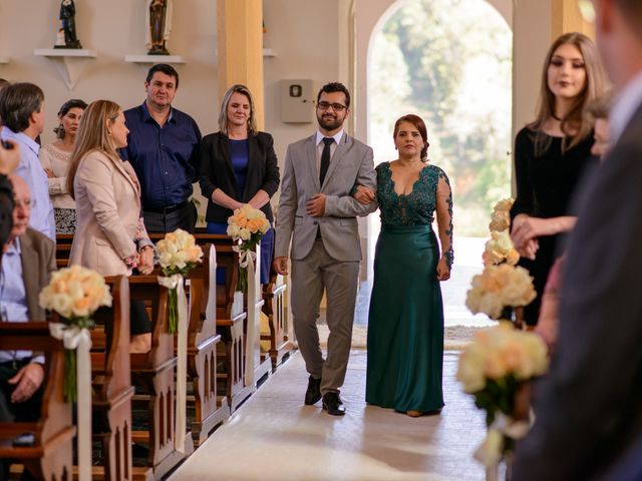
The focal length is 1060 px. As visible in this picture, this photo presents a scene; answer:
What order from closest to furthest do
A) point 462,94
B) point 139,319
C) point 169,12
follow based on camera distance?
point 139,319, point 169,12, point 462,94

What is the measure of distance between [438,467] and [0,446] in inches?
98.3

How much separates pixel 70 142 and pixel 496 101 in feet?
60.0

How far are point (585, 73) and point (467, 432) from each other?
2.66 metres

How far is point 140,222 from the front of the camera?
595 centimetres

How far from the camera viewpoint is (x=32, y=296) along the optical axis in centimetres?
403

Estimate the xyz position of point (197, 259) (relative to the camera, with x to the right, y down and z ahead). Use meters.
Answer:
(-0.64, 0.10, 5.45)

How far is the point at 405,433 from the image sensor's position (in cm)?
609

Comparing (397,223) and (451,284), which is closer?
(397,223)

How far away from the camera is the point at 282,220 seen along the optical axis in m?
6.73

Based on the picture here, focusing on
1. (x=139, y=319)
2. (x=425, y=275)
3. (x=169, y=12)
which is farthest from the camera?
(x=169, y=12)

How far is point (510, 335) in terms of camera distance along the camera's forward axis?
219 cm

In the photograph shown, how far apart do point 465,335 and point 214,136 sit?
130 inches

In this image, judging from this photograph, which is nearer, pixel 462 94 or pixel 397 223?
pixel 397 223

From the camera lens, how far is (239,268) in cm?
718

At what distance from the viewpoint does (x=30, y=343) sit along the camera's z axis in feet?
12.3

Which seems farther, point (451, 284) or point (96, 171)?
point (451, 284)

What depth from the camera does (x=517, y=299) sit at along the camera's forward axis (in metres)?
3.59

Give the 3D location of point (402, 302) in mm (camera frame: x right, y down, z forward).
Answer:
(502, 378, 6520)

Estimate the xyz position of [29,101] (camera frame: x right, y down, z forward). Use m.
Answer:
(-1.47, -0.70, 5.36)

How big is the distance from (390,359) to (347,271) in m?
0.61

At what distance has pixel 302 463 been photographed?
544 cm

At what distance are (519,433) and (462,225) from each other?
23765 millimetres
